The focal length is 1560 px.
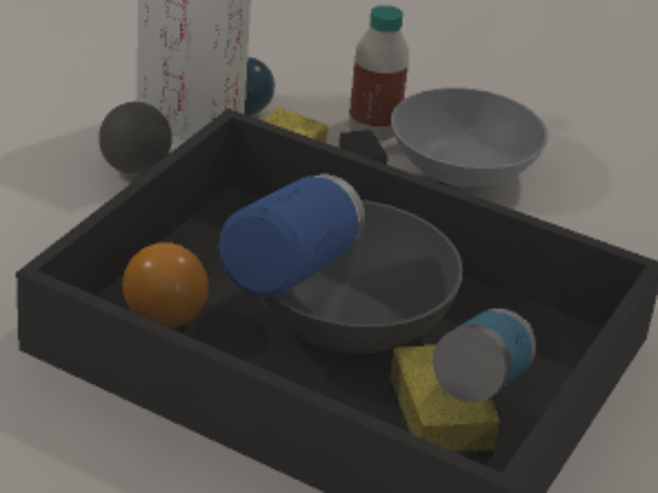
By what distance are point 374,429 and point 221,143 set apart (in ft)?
1.31

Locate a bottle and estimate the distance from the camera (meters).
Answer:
(379, 74), 1.451 meters

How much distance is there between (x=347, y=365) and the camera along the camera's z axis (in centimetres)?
121.0

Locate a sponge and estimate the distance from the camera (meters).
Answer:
(439,407), 1.123 meters

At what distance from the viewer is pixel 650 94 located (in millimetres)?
1608

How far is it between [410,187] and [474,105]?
22.4cm

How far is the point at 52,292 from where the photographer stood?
3.745 ft

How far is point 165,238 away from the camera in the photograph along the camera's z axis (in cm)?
132.7

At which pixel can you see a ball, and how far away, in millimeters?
(134, 138), 1365 millimeters

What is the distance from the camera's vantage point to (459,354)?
1088 mm

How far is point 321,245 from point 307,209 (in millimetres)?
28

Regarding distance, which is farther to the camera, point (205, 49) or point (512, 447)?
point (205, 49)

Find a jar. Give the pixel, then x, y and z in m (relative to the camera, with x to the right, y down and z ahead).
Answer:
(292, 234), at (-0.027, -0.009, 1.135)

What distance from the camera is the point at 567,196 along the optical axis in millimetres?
1438

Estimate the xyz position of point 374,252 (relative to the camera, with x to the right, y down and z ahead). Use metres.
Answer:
(0.037, 0.004, 1.297)

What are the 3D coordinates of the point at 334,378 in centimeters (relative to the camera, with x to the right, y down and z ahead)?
(0.4, 10.1, 119.6)

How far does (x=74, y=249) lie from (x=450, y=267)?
298mm

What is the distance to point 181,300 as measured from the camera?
1189mm

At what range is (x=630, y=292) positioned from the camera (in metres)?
1.20
